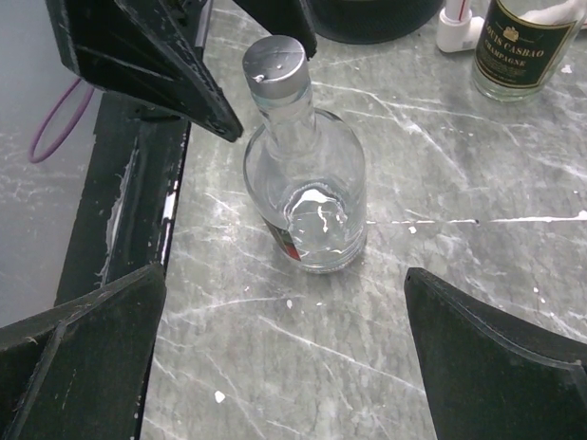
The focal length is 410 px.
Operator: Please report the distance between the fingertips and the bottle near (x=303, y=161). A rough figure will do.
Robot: about 12 cm
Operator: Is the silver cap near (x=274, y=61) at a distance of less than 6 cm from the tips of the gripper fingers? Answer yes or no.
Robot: no
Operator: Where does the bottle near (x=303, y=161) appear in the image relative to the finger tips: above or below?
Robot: above
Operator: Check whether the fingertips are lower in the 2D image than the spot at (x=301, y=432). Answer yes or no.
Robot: no
